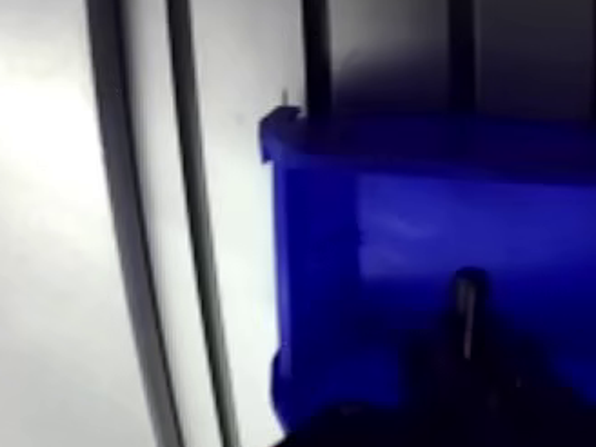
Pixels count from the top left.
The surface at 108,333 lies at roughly 28.2cm from the camera.
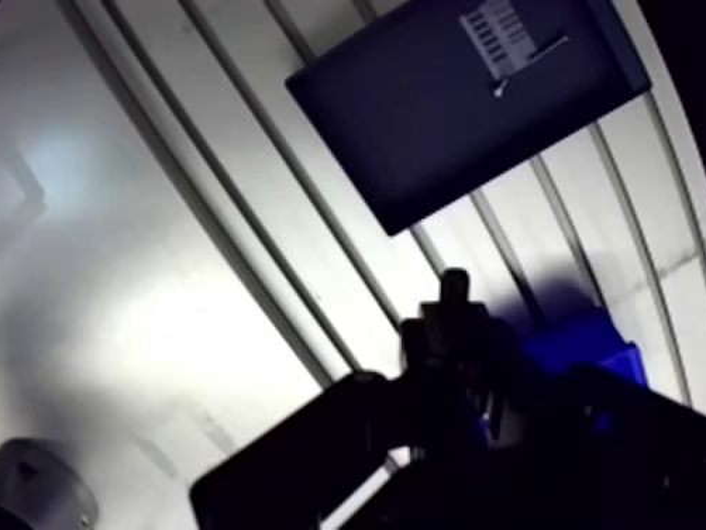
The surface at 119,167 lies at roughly 37.2cm from the camera.
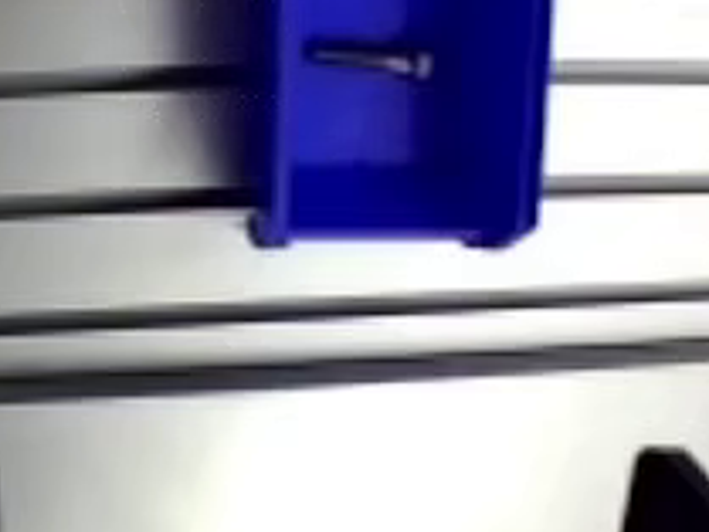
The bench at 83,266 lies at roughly 52.6cm from the camera.
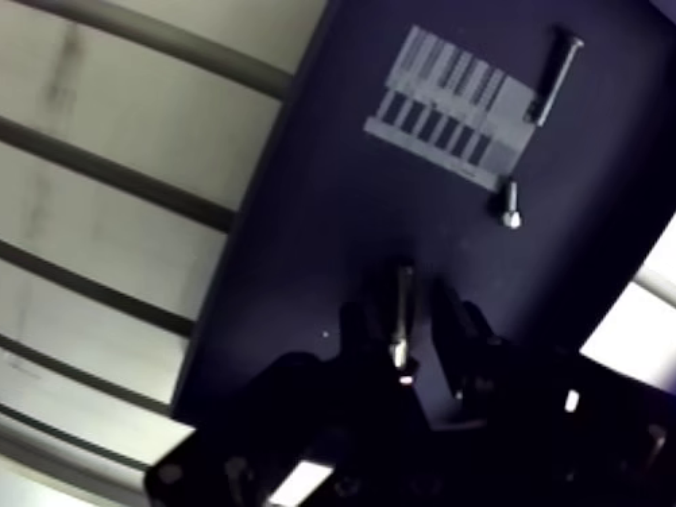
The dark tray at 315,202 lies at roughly 16.4cm from the camera.
